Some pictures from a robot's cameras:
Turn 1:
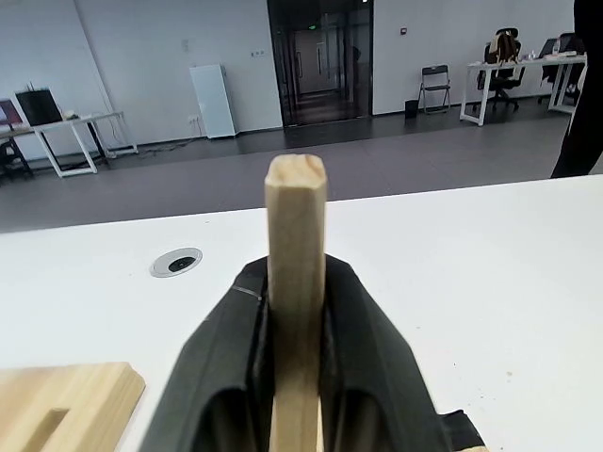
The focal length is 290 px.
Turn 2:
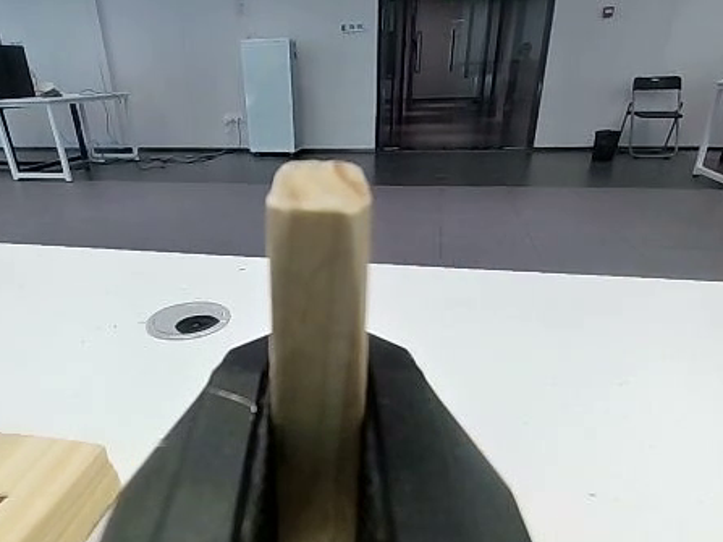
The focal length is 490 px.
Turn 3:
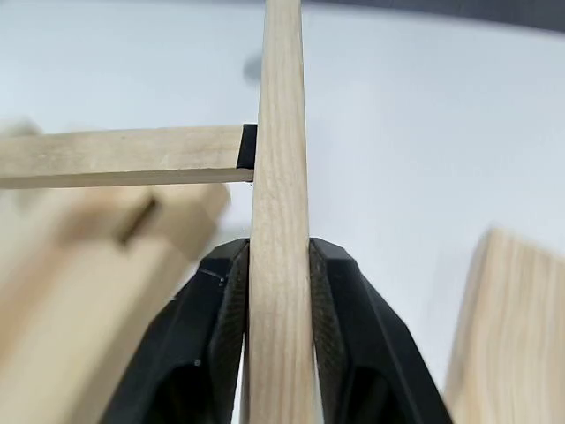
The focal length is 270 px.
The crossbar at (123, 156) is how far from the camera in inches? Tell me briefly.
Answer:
4.7 inches or so.
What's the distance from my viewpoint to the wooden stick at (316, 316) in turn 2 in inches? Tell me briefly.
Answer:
Looks like 2.5 inches.
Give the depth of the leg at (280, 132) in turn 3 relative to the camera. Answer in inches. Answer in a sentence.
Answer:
The depth is 4.3 inches.
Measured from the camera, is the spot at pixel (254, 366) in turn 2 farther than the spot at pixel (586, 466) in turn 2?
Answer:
no
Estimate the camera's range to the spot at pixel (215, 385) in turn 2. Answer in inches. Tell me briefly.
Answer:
Approximately 2.7 inches.
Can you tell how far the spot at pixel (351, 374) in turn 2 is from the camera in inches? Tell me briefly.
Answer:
Somewhere near 2.5 inches.
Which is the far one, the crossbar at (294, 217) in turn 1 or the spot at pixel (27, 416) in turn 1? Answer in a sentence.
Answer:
The farther one is the spot at pixel (27, 416) in turn 1.
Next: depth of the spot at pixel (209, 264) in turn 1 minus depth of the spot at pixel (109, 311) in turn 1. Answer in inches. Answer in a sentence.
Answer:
My estimate is 2.0 inches.
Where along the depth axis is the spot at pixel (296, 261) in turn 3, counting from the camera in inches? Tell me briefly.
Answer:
3.4 inches, roughly.
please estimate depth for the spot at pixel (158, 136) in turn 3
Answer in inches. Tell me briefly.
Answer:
4.8 inches, roughly.
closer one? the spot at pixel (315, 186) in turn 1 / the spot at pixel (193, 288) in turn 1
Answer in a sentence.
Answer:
The spot at pixel (315, 186) in turn 1 is closest.
